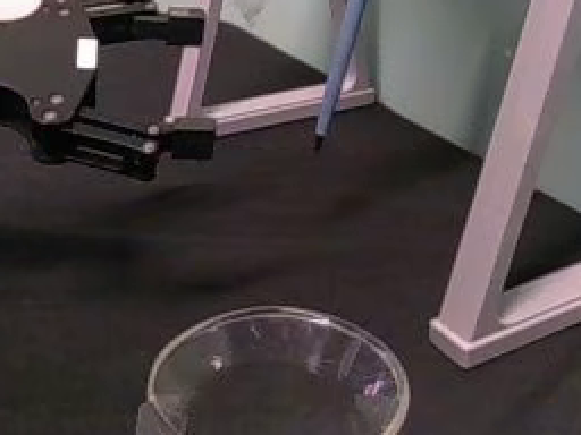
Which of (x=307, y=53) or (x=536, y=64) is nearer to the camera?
(x=536, y=64)

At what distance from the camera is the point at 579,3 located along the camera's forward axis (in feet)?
1.143

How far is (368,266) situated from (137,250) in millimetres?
124

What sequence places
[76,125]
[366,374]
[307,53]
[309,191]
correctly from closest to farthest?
[366,374] → [76,125] → [309,191] → [307,53]

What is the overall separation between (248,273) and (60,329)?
0.102 metres

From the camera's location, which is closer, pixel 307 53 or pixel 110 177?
pixel 110 177

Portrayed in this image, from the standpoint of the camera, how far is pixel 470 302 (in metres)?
0.399

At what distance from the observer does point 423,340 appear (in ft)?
1.381

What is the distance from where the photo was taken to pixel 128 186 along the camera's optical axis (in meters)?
0.552

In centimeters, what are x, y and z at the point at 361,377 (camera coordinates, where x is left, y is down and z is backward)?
(-1.3, 2.9, -16.6)

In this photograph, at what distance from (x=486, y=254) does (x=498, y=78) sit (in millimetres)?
215

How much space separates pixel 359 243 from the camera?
49.7 cm

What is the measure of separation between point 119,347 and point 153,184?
0.167 meters

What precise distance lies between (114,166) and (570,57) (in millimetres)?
189

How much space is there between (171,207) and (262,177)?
2.66 inches

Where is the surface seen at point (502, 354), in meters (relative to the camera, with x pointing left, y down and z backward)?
(-0.094, 0.061, -0.413)

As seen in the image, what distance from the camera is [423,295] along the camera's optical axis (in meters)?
0.453

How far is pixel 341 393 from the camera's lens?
169mm

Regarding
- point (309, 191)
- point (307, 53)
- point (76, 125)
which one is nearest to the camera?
point (76, 125)

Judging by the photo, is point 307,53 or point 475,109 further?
point 307,53

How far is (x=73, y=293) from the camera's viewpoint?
1.459 ft

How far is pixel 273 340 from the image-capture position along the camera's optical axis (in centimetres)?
16.9

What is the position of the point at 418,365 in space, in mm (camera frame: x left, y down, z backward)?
(-56, 65, -404)
